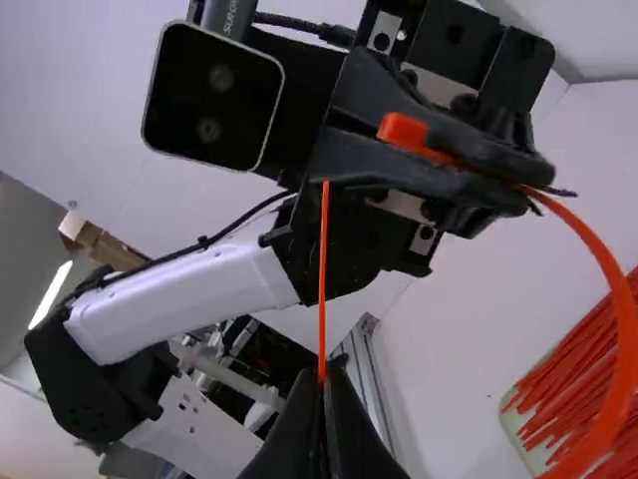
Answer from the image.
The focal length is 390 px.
Quick one: the spot at (x=426, y=193) nearer the lens than the spot at (x=13, y=242)? (yes/no)
yes

Roughly how much farther back than the spot at (x=149, y=349) is the spot at (x=74, y=93)? (in centimeters)
From the viewpoint, the spot at (x=74, y=93) is farther than the spot at (x=149, y=349) by approximately 35.4 centimeters.

I'd like the distance from the camera to the spot at (x=230, y=42). (in centimeters)
The range from the camera to the spot at (x=230, y=42) is 12.7 centimeters.

